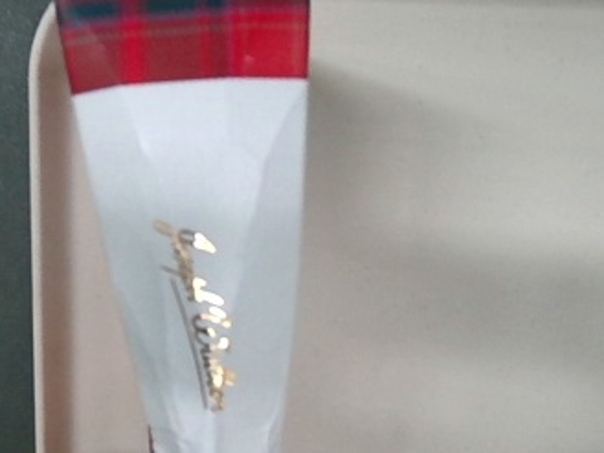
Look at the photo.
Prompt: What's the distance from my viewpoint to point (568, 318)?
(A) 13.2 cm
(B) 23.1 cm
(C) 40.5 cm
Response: B

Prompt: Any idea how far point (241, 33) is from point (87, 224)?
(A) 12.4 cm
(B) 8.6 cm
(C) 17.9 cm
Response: A

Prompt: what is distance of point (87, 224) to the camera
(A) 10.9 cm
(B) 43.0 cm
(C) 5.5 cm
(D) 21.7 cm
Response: D

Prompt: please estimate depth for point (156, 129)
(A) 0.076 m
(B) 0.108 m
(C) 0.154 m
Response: B

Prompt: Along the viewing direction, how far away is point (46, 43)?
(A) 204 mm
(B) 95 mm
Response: A

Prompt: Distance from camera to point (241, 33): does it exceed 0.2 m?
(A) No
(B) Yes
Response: A

